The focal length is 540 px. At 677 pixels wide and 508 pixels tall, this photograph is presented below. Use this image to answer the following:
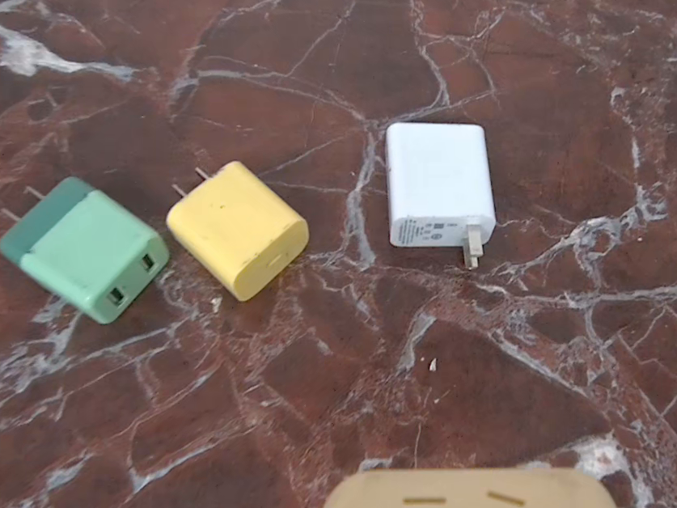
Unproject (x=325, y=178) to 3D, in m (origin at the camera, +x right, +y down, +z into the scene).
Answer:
(-0.004, -0.036, 0.297)

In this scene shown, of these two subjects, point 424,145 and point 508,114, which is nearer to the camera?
point 424,145

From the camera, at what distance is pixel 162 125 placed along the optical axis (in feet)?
1.028

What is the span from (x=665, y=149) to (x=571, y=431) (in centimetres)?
17.5

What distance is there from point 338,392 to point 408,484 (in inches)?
5.95

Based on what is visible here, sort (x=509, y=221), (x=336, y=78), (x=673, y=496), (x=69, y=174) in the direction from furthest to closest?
(x=336, y=78), (x=69, y=174), (x=509, y=221), (x=673, y=496)

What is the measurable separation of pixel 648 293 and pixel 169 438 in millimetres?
237

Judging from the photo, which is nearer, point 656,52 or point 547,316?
point 547,316

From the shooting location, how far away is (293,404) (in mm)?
249

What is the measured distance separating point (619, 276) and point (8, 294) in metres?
0.288

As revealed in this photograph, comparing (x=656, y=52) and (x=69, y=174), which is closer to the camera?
(x=69, y=174)

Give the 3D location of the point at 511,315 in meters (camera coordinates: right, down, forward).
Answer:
(0.086, 0.029, 0.260)

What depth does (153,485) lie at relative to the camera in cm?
23.8

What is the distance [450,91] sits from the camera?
32.0cm

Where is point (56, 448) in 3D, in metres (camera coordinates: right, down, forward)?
(-0.110, 0.074, 0.247)

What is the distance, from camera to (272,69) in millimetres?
328

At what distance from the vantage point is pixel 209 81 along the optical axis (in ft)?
1.067

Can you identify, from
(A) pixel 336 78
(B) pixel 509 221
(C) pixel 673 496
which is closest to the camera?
(C) pixel 673 496

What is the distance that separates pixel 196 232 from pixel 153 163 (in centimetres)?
6.5

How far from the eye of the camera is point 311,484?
0.767 feet

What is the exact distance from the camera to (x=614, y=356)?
24.8cm

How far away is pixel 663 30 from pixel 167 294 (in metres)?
0.340

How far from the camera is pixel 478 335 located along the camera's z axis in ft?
0.841
